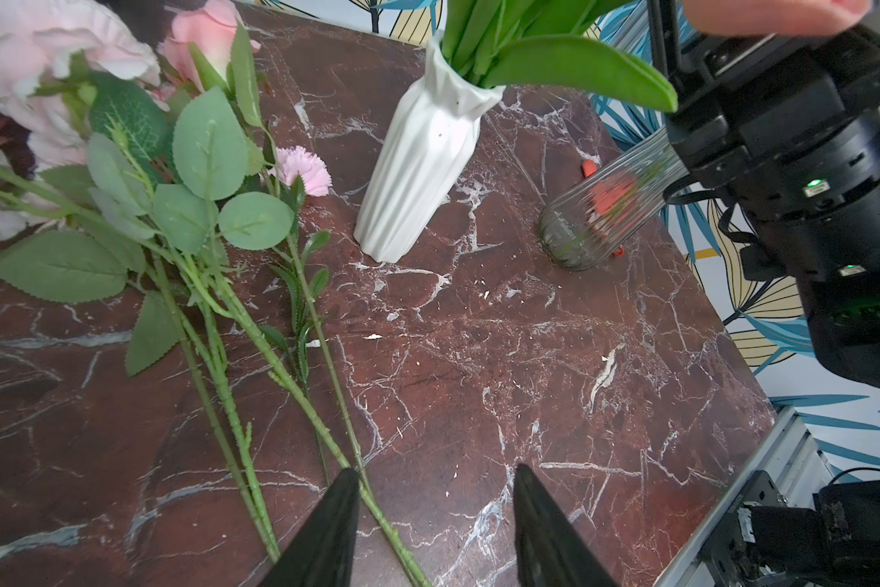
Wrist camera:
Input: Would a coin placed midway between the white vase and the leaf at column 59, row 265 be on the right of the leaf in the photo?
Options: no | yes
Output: yes
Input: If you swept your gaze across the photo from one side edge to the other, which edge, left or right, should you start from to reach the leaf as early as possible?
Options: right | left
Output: left
